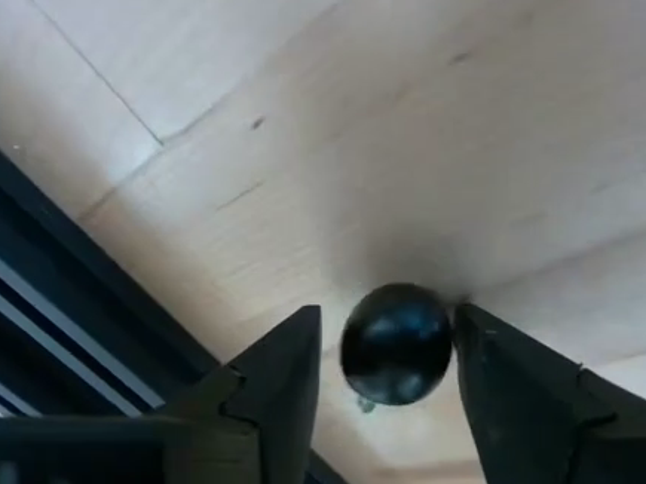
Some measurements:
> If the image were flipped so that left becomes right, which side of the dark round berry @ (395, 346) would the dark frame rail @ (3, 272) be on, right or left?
Right
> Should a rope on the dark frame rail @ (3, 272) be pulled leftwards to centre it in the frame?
No
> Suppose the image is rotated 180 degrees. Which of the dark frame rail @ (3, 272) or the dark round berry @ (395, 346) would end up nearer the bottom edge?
The dark frame rail
